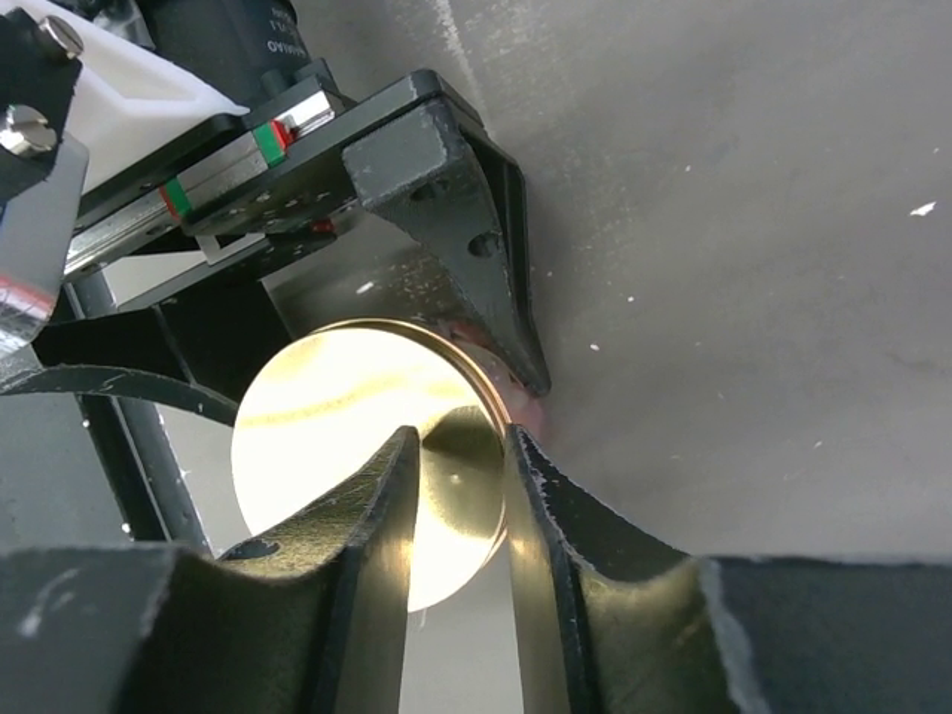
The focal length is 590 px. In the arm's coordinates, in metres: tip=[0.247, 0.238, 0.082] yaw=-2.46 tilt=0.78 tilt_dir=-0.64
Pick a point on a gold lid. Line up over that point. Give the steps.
Gold lid: at (338, 390)
Going straight down, the gripper lands at: (462, 439)
Error right in the image ≈ -0.035 m
Error up in the image ≈ 0.011 m
Image right, in the arm's axes = (cos(yaw), sin(yaw)) = (cos(-2.46), sin(-2.46)) = (-0.777, -0.630)
Image up, in the arm's axes = (-sin(yaw), cos(yaw)) = (0.630, -0.777)
Move = error right × image right + error up × image up = -0.035 × (-0.777, -0.630) + 0.011 × (0.630, -0.777) = (0.034, 0.014) m
Goal = tip + move = (0.247, 0.238) + (0.034, 0.014) = (0.281, 0.252) m
Distance to move = √(0.034² + 0.014²) = 0.037 m
Already lined up (within 0.02 m)? 0.037 ≥ 0.02, so no
